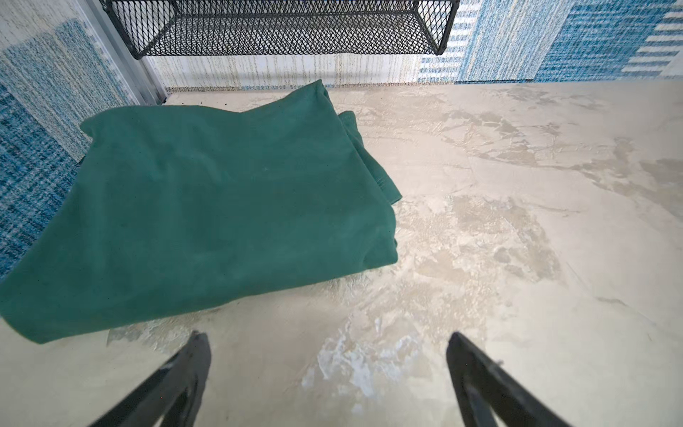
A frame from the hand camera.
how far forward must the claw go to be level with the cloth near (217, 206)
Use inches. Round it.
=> Close to 5 inches.
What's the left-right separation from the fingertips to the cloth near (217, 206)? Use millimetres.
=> Around 90 millimetres left.
